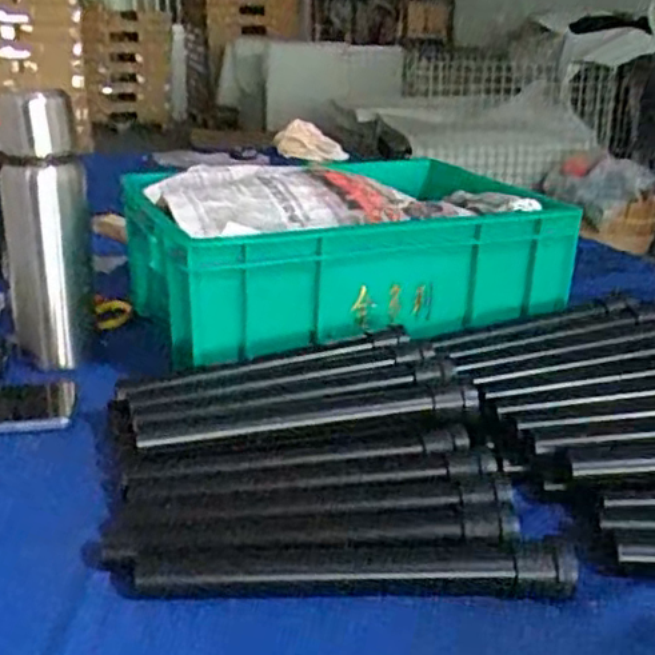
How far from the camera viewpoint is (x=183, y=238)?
25.39 inches

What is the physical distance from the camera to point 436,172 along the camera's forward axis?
3.200ft

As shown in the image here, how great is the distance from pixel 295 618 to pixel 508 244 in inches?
17.35

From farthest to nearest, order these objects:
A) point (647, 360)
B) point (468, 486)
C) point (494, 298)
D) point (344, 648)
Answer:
point (494, 298) → point (647, 360) → point (468, 486) → point (344, 648)

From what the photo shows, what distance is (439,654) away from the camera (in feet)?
1.39

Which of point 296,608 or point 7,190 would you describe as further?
point 7,190

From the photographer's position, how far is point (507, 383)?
0.64 meters

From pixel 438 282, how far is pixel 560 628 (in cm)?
37.0

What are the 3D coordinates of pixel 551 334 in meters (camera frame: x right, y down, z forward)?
(0.201, 0.006, 0.719)

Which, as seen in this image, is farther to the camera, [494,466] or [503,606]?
[494,466]

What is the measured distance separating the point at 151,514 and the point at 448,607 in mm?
192

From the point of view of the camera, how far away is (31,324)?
2.458ft

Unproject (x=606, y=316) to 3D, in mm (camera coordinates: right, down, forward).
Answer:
(262, -10, 752)

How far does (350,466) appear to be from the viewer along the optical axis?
1.847ft

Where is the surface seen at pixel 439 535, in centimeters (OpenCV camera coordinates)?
(6.8, 12.6, 48.7)

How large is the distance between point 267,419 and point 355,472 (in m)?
0.07

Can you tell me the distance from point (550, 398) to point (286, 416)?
8.03 inches

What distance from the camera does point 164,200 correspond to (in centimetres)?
73.1

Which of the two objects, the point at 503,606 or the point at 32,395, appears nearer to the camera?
the point at 503,606

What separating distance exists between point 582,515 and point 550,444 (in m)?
0.06

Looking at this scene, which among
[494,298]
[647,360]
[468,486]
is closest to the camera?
[468,486]

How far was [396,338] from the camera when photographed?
2.228ft

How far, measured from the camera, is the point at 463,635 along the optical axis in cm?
43.8
